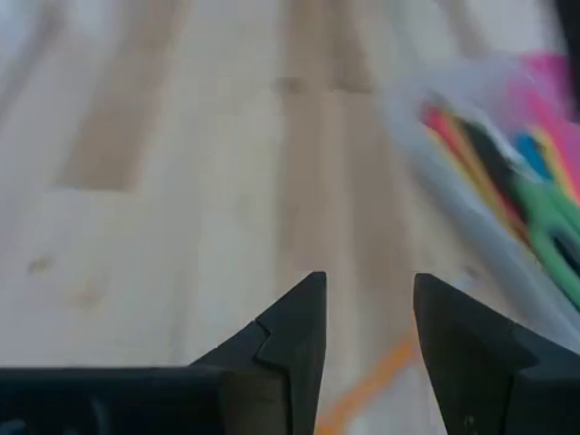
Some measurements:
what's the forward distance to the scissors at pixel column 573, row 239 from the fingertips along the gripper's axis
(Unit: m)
approx. 0.109m
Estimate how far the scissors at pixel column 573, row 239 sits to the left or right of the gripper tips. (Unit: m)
0.126m right
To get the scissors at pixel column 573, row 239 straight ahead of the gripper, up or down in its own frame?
down
